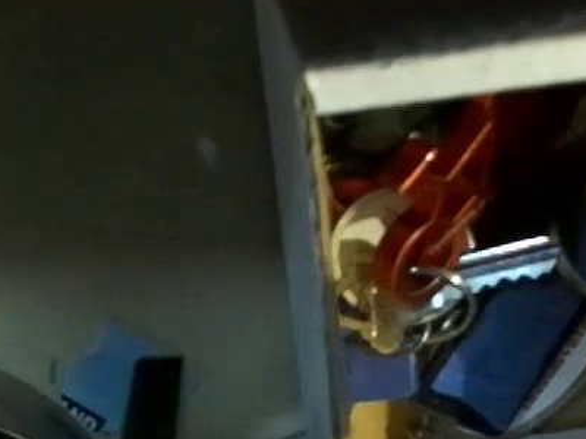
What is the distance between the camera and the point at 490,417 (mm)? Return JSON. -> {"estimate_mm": 257}
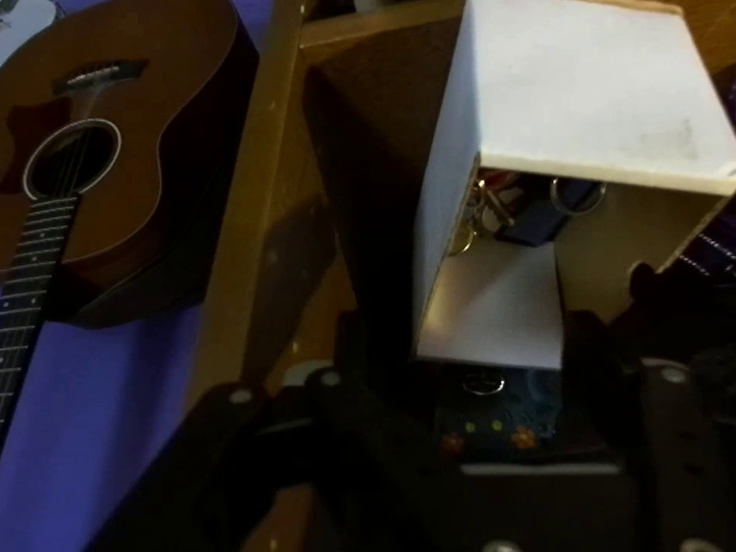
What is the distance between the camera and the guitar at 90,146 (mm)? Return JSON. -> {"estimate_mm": 672}
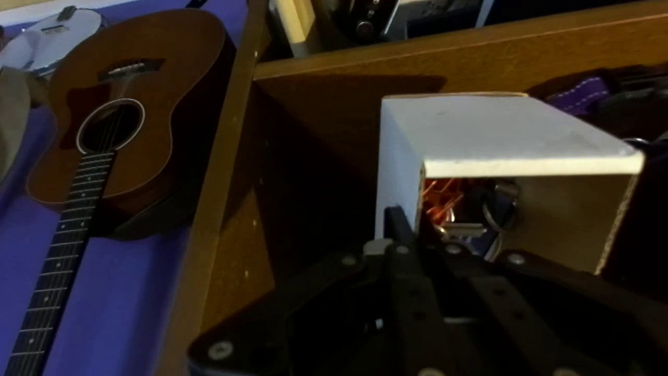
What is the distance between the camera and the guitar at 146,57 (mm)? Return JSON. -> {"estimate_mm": 743}
